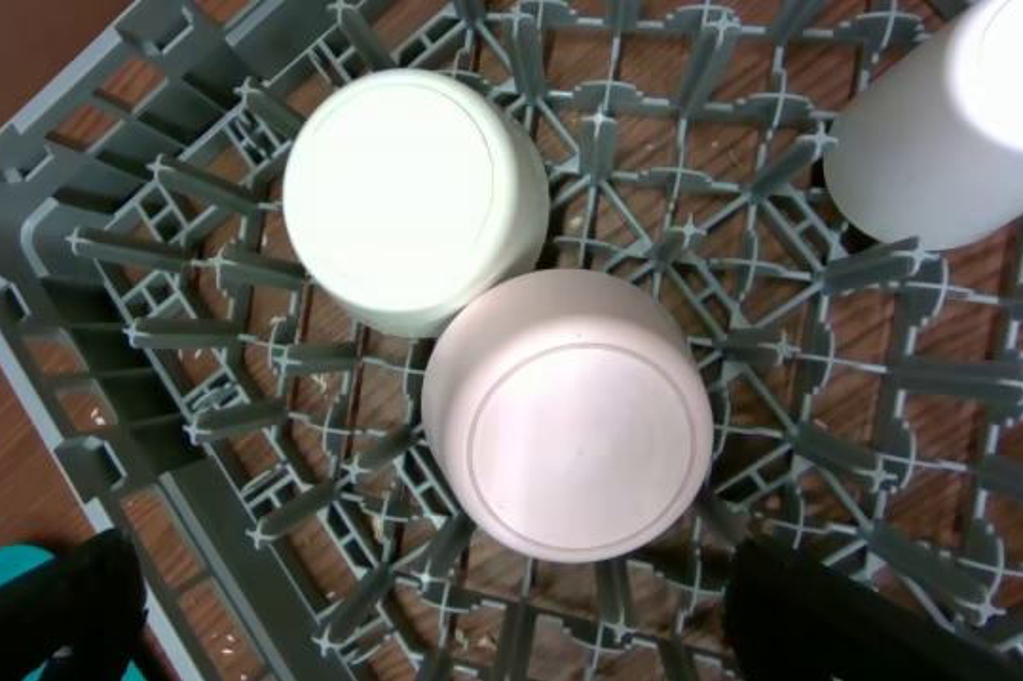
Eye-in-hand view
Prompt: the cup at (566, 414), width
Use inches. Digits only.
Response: 3.9

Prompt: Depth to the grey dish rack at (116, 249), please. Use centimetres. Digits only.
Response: 29.5

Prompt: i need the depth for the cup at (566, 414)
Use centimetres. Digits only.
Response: 21.7

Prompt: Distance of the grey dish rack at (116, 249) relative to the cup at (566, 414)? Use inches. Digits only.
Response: 8.9

